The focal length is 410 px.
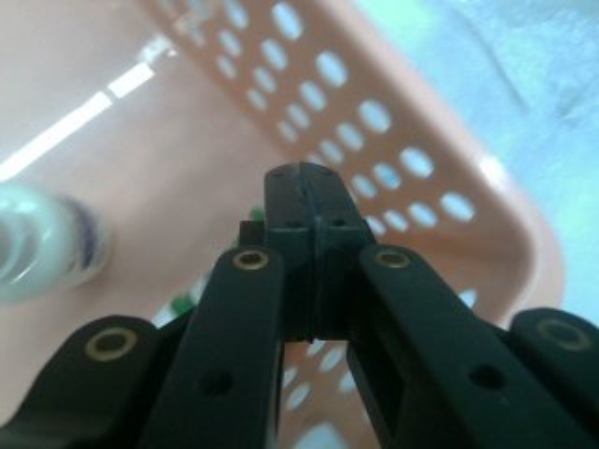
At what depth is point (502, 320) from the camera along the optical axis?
0.290 feet

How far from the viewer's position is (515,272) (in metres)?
0.09

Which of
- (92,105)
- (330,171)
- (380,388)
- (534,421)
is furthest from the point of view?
(92,105)

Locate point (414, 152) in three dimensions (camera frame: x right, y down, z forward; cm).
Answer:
(2.7, -1.7, 9.8)

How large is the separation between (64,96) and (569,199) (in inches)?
8.57

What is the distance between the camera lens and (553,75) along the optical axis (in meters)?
0.19

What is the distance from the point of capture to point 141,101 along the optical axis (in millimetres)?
150

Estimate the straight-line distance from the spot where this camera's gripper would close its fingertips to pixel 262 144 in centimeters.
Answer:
5.9

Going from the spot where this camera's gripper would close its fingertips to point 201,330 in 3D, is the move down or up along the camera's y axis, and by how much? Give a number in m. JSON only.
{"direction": "down", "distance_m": 0.020}

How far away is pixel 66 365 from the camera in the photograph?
2.11 inches

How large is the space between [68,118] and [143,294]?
0.07 meters

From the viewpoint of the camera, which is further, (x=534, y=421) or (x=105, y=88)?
(x=105, y=88)

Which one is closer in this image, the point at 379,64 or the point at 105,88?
the point at 379,64

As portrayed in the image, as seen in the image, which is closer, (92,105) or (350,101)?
(350,101)

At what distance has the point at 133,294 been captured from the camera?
14.7 cm

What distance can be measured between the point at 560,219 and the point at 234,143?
0.492 ft

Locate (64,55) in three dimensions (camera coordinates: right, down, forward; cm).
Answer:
(-8.7, -6.3, 14.5)

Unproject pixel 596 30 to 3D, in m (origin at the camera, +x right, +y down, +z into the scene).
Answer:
(0.137, -0.090, 0.195)

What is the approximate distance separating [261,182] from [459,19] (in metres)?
0.12

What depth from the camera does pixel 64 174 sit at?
14.3cm

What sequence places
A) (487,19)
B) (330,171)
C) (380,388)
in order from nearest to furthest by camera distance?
(380,388), (330,171), (487,19)

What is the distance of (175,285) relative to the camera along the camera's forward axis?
0.15 metres

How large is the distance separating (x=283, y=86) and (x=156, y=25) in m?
0.07

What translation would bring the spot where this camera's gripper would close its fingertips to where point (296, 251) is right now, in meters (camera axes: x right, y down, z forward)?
(0.001, 0.010, -0.023)

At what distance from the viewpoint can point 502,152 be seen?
184mm

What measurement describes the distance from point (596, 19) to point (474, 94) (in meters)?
0.07

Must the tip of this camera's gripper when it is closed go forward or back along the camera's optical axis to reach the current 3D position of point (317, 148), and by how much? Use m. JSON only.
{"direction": "forward", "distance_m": 0.026}
